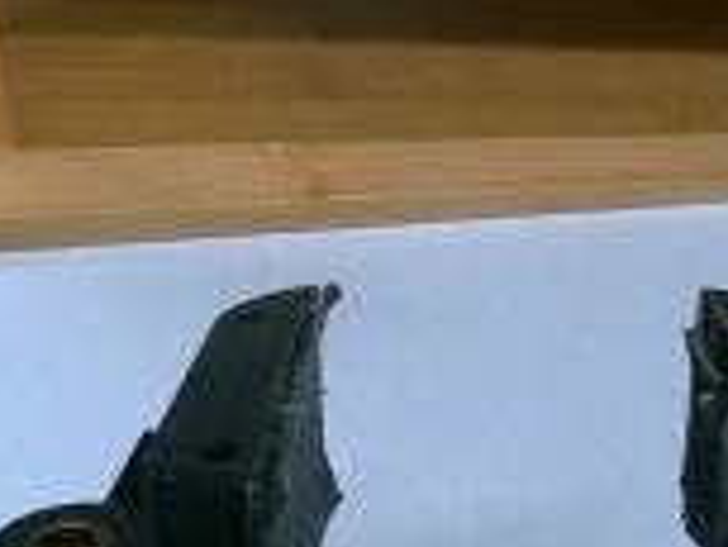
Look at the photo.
At what distance from the camera does the spot at pixel (49, 287) appear? Use a full sentence.
=> The spot at pixel (49, 287) sits 20.9 centimetres from the camera.
The spot at pixel (221, 511) and the spot at pixel (40, 473): distance? Use a full sentence.
=> The direct distance between the spot at pixel (221, 511) and the spot at pixel (40, 473) works out to 11.7 centimetres.
I'm wondering how far the spot at pixel (49, 287) is from the spot at pixel (178, 183). Use a full sentence.
=> The estimated distance from the spot at pixel (49, 287) to the spot at pixel (178, 183) is 3.7 centimetres.
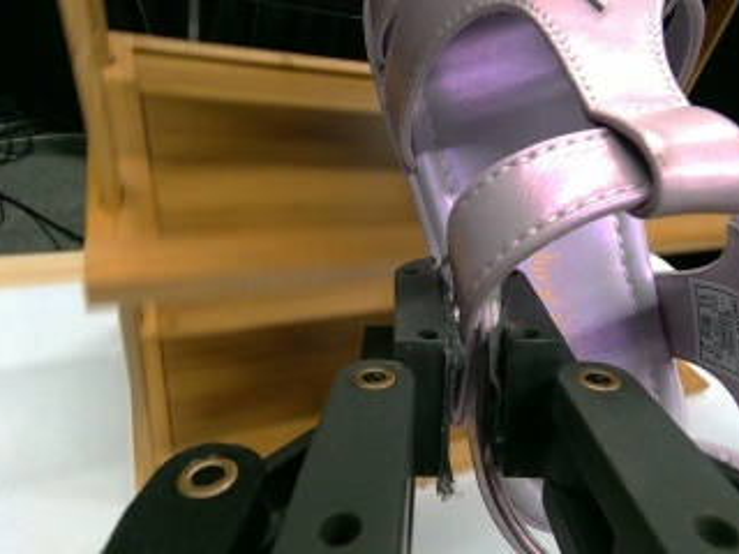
At what distance from the camera does the spot at pixel (308, 125) appear? Use a full sentence.
=> The spot at pixel (308, 125) sits 26.8 centimetres from the camera.
The spot at pixel (45, 439) and the spot at pixel (308, 125): distance? Use a full sentence.
=> The direct distance between the spot at pixel (45, 439) and the spot at pixel (308, 125) works out to 23.4 centimetres.
I'm wondering how far the spot at pixel (714, 412) is from the spot at pixel (137, 227). Use a full sentence.
=> The estimated distance from the spot at pixel (714, 412) to the spot at pixel (137, 227) is 47.9 centimetres.
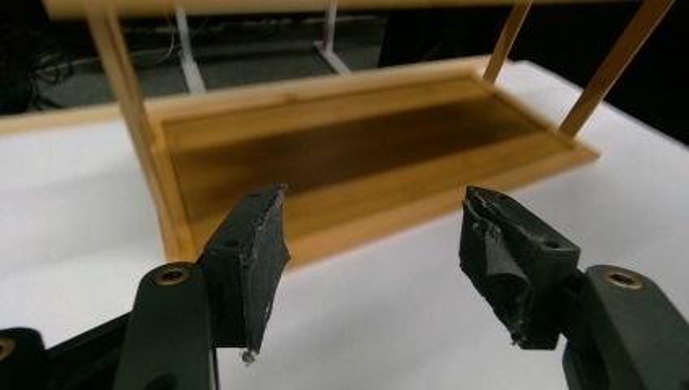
At what distance from the camera does the spot at pixel (233, 306) appear? Use a full sentence.
=> The spot at pixel (233, 306) sits 7.2 centimetres from the camera.
The spot at pixel (405, 317) and the spot at pixel (90, 64): distance? Use a full sentence.
=> The direct distance between the spot at pixel (405, 317) and the spot at pixel (90, 64) works out to 197.3 centimetres.
I'm wondering how far the spot at pixel (47, 291) is from the spot at pixel (233, 306). Use a full sentence.
=> The estimated distance from the spot at pixel (47, 291) to the spot at pixel (233, 306) is 22.9 centimetres.
